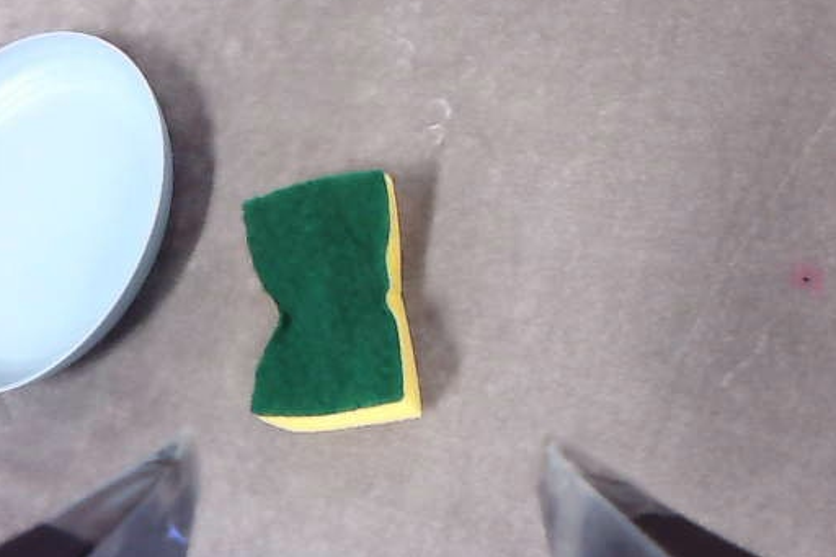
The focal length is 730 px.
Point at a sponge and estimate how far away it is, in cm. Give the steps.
Location: (337, 365)
Edges: (309, 181), (339, 429)
Size in the image = sqrt((339 - 309)**2 + (429 - 181)**2) = 250 px
Real size ~ 10.3 cm
Distance from the camera = focal length * real size / size in the image = 730 * 10.3 / 250 = 30.1 cm
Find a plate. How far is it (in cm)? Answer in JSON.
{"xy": [25, 209], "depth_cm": 41.9}
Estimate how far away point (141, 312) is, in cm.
37.6
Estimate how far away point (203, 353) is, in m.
0.355
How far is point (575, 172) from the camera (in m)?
0.304
